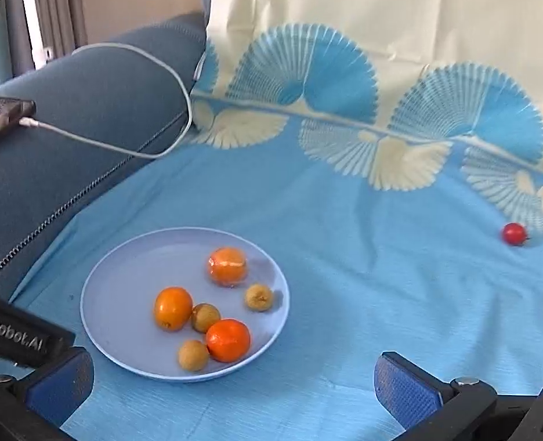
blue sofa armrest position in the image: <7, 187>
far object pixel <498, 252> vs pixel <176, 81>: pixel <176, 81>
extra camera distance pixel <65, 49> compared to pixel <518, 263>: 504 millimetres
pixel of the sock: not in the image
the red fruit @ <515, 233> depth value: 507 millimetres
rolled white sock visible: no
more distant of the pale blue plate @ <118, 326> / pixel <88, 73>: pixel <88, 73>
